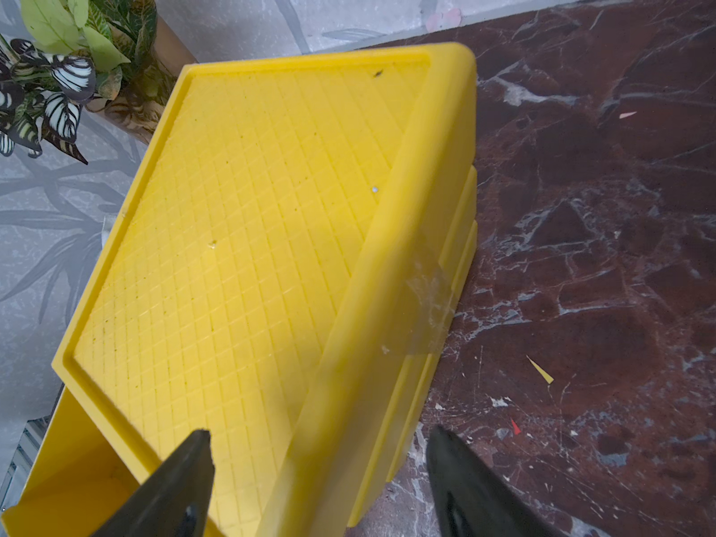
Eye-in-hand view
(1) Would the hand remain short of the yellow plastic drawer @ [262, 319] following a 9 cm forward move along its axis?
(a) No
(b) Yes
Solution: (a) No
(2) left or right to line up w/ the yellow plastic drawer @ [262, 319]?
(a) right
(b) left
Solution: (b) left
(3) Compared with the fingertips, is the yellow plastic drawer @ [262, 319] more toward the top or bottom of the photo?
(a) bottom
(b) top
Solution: (b) top
